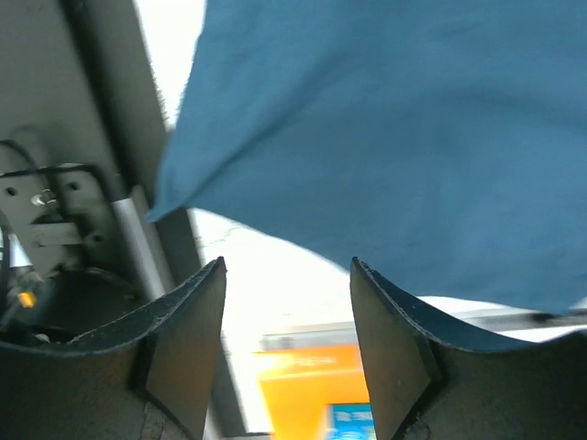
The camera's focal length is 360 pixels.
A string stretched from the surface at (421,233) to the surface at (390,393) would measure 182 millimetres.
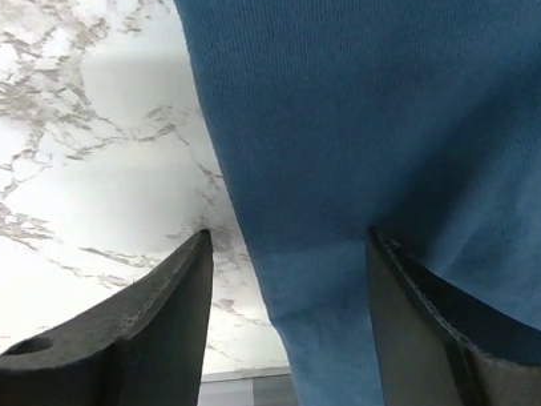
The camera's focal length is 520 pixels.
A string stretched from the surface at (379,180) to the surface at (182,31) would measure 58 millimetres.
